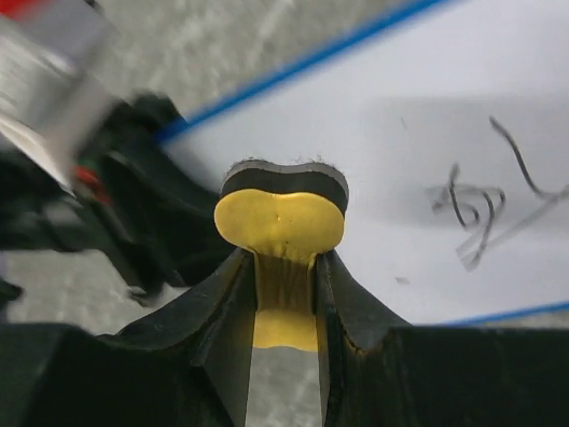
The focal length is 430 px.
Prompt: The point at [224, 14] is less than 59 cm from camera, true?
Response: Yes.

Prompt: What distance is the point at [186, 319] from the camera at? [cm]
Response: It's 8.3 cm away.

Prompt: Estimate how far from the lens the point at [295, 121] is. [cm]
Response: 19.5 cm or so.

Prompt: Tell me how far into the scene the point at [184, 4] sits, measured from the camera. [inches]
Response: 16.1 in, roughly.

